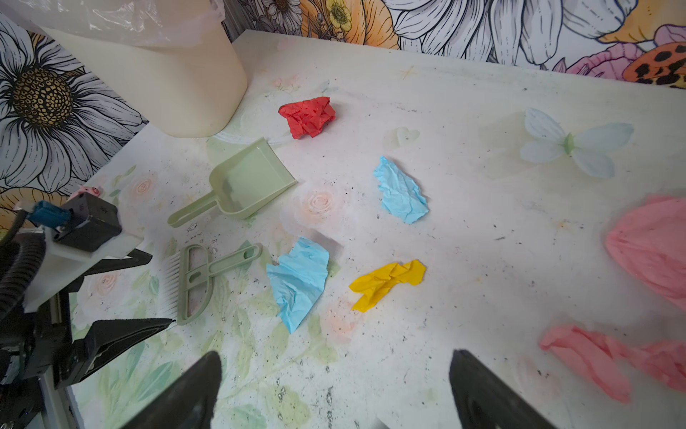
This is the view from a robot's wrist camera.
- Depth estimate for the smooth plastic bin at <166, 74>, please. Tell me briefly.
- 14.8 inches.
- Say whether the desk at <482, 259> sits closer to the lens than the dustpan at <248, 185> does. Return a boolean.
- true
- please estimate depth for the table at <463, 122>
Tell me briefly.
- 13.2 inches.
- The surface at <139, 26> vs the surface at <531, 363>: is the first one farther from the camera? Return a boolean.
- true
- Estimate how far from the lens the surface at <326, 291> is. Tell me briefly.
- Depth: 11.2 inches.
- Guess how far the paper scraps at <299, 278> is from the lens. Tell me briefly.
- About 11.4 inches from the camera.
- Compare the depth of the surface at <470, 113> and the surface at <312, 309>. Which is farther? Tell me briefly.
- I'd go with the surface at <470, 113>.
